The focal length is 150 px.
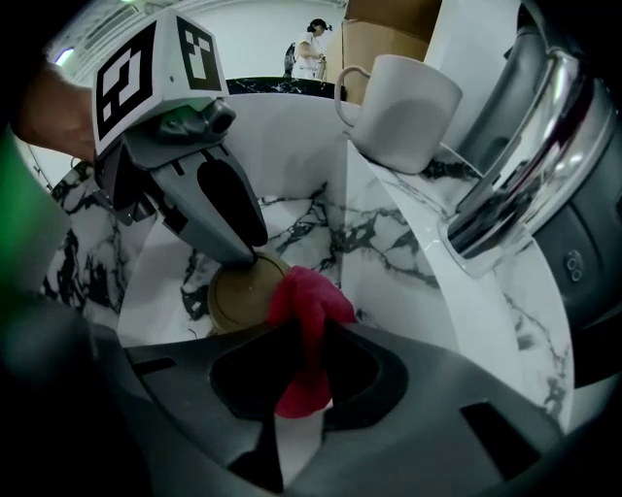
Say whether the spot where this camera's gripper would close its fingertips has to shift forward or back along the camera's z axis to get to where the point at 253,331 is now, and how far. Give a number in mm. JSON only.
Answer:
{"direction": "back", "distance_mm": 32}

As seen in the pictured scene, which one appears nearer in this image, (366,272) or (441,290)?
(441,290)

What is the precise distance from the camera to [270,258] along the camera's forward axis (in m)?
0.14

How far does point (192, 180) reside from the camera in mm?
78

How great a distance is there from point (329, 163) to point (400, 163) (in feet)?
0.45

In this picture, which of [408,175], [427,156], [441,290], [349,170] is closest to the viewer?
[441,290]

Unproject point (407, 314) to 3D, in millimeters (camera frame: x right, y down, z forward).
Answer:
(57, 42, 75)

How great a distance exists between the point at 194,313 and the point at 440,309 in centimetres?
22.1

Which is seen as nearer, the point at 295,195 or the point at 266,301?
the point at 266,301

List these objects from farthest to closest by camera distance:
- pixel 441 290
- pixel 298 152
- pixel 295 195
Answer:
pixel 295 195, pixel 298 152, pixel 441 290

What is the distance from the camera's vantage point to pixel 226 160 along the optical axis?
0.12 m

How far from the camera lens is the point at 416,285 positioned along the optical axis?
7.1 centimetres

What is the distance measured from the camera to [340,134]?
0.580 ft

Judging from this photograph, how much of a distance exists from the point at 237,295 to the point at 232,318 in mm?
20

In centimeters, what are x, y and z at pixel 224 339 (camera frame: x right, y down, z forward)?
(-4.4, 4.7, 6.0)

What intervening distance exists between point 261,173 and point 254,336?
23.8cm

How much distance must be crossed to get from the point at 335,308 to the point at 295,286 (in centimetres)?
3.7

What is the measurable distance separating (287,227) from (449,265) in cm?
20.8

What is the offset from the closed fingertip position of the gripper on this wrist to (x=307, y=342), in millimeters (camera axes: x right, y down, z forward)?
(3, 14, -14)

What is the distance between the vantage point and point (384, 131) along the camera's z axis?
95 millimetres

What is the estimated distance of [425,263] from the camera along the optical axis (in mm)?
66

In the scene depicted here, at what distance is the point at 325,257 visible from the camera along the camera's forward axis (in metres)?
0.21

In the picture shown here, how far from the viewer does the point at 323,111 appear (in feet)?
0.50

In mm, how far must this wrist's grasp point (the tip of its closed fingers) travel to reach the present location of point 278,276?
43

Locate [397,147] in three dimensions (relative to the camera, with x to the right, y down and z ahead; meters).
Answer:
(0.069, -0.082, 0.098)

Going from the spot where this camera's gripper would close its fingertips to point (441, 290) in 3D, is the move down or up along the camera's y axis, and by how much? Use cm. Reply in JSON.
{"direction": "up", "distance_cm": 3.2}

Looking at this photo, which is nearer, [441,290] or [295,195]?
[441,290]
